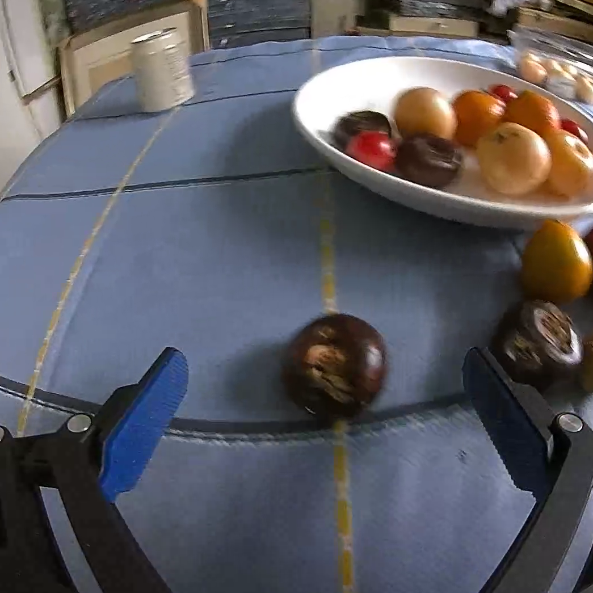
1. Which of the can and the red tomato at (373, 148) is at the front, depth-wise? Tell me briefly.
Should be the red tomato.
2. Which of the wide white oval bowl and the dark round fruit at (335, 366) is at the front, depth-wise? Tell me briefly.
Should be the dark round fruit.
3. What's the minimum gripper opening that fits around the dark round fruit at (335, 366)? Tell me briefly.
About 3.6 cm across.
